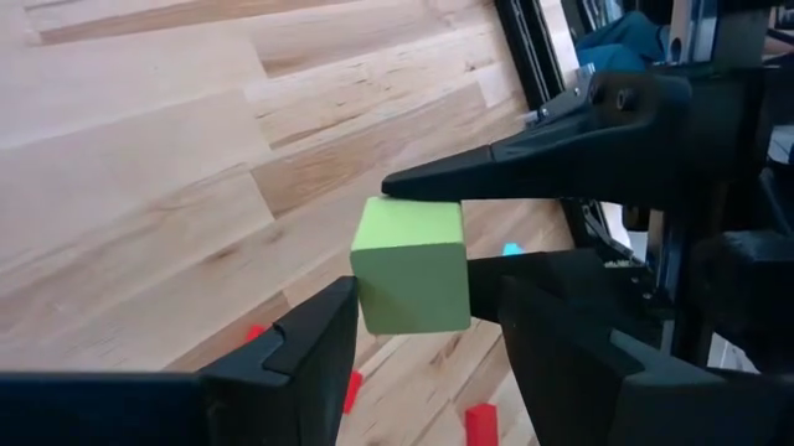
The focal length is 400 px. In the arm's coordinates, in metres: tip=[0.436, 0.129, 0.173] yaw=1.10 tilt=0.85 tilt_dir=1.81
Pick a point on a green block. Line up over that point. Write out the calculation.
Green block: at (411, 266)
Spot straight below the gripper: (427, 296)
Error right in the picture ~ -0.006 m
Error up in the picture ~ 0.008 m
Picture right, in the arm's axes = (cos(yaw), sin(yaw)) = (cos(1.10), sin(1.10)) = (0.454, 0.891)
Picture up, in the arm's axes = (-sin(yaw), cos(yaw)) = (-0.891, 0.454)
Move = error right * picture right + error up * picture up = -0.006 * (0.454, 0.891) + 0.008 * (-0.891, 0.454) = (-0.010, -0.002) m
New position = tip + move = (0.436, 0.129) + (-0.010, -0.002) = (0.426, 0.127) m
Distance to move = sqrt((-0.010)**2 + (-0.002)**2) = 0.010 m
Lined up already (within 0.02 m)? 0.010 < 0.02, so yes
